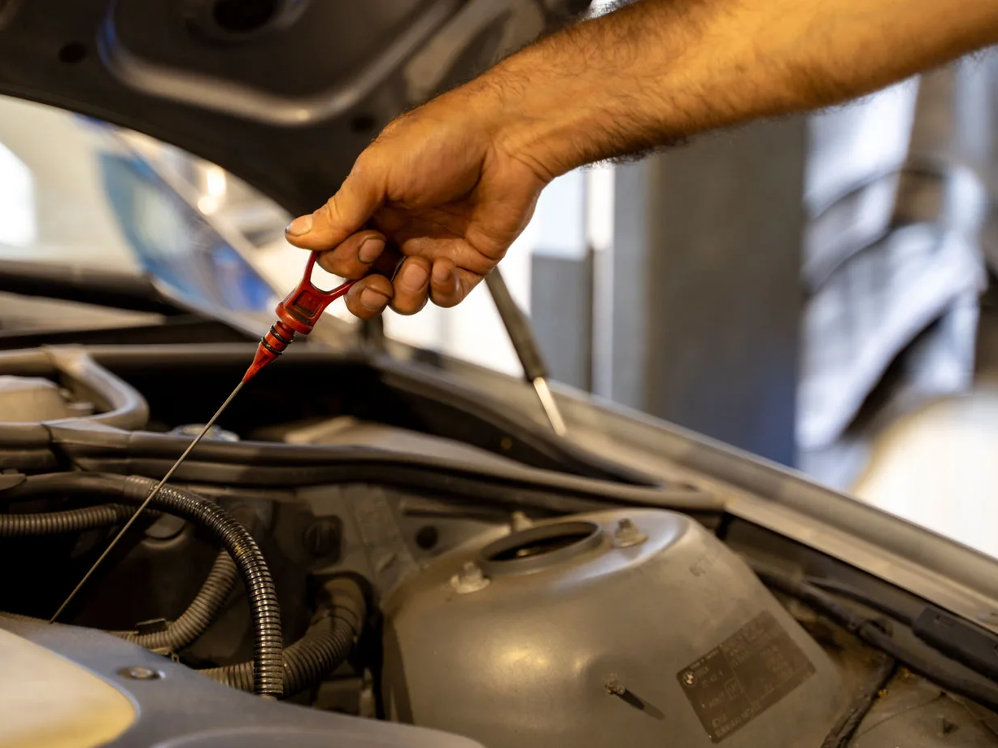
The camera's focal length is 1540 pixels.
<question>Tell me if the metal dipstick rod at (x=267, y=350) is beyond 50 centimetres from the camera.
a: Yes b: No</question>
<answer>a</answer>
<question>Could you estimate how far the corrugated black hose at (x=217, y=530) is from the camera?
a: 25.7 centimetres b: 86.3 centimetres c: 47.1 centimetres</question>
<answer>b</answer>
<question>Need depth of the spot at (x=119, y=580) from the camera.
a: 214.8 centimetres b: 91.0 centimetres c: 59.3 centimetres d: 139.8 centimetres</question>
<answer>b</answer>
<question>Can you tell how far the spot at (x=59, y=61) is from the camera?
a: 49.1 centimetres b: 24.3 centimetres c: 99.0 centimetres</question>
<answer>c</answer>
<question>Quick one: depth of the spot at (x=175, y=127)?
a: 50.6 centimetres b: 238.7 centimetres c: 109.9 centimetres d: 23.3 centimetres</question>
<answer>c</answer>
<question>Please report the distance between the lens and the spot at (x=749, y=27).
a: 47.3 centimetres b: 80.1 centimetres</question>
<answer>b</answer>
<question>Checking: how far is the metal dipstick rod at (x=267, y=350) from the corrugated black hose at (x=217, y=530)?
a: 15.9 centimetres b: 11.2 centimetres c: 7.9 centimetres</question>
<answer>b</answer>
